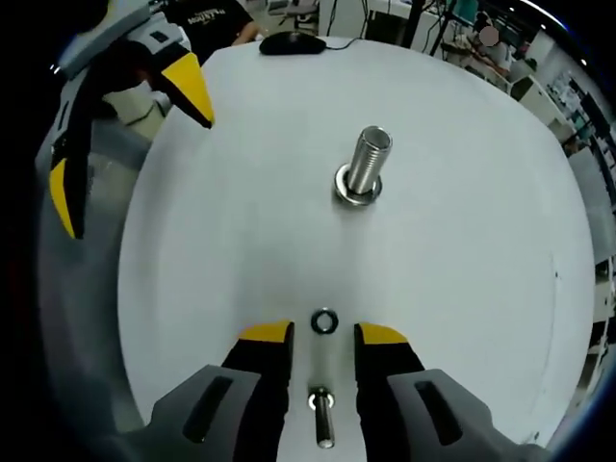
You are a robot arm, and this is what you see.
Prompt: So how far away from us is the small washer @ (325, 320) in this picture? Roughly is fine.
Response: 13 cm.

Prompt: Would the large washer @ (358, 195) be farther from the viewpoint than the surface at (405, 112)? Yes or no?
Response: No.

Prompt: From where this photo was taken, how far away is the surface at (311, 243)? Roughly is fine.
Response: 15 cm.

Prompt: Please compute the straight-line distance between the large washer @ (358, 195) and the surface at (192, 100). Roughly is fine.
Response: 12 cm.

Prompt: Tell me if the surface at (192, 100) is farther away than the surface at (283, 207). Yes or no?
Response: No.

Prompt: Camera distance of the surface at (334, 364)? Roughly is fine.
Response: 12 cm.

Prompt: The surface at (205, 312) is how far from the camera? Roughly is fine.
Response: 13 cm.

